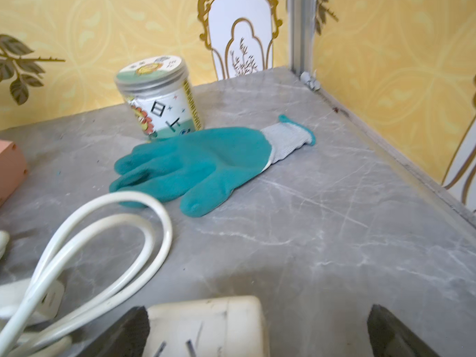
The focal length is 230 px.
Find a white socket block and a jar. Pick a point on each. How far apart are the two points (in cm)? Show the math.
White socket block: pixel (205, 339), depth ≈ 10.1 cm
Jar: pixel (159, 96), depth ≈ 26.4 cm
Offset across the image ≈ 17.9 cm
Depth offset = 26.4 − 10.1 = 16.3 cm
Distance = √(offset across the image² + depth offset²) = √(17.9² + 16.3²) = 24.2 cm
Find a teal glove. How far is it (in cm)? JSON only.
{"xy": [202, 165], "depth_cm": 24.9}
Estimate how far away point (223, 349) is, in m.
0.098
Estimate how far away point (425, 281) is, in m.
0.163
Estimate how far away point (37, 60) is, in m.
0.394
